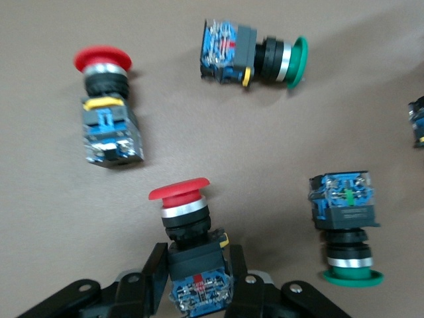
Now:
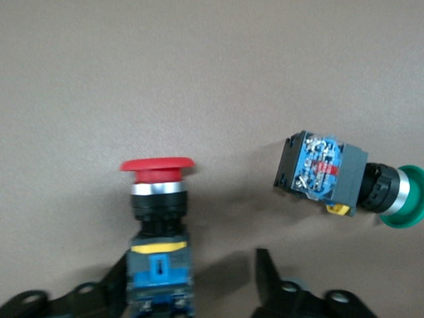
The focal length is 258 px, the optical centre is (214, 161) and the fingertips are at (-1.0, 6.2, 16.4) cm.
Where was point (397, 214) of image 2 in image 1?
[289, 75]
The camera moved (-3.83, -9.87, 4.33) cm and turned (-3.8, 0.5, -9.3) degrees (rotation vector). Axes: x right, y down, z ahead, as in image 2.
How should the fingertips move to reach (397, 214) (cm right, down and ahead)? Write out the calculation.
In image 1: (289, 75)
Lens distortion: small
With the camera's turn undone = (289, 75) rotated by (3.8, -0.5, 9.3) degrees = (303, 69)
Disparity in y = 69 - 214 = -145 px
Pixels from centre = 69 - 161 = -92 px
Depth = (focal length * move down - pixels from centre * move ahead) / disparity = (258 * (-9.87) - (-92) * 4.33) / (-145) = (-2546.46 - (-398.36)) / (-145) = -2148.1 / (-145) = 14.8 cm
Right of the camera ~ 10.7 cm
Down from the camera ~ 3.1 cm
Offset = (right, down, depth) - fingertips = (10.7, 3.1, 14.8) - (-1.0, 6.2, 16.4) = (11.7, -3.1, -1.6) cm
Between the fingers? no
